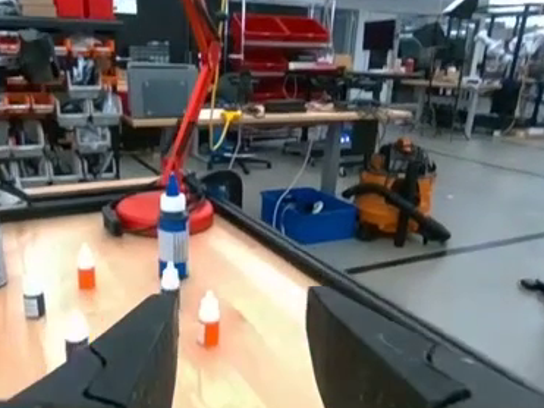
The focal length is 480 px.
Out of point 508,91 and point 351,172, closest to the camera is point 351,172.
Relative to the camera, point 525,162 is deeper than point 386,179 by 8.0 feet.
Of point 25,90 and point 362,251, the more distant from the viewpoint is point 362,251.
From the viewpoint of this photo, point 349,22 is 16.6 feet away.
The 3D distance between point 525,162 and point 362,251 comes to 10.9 feet.
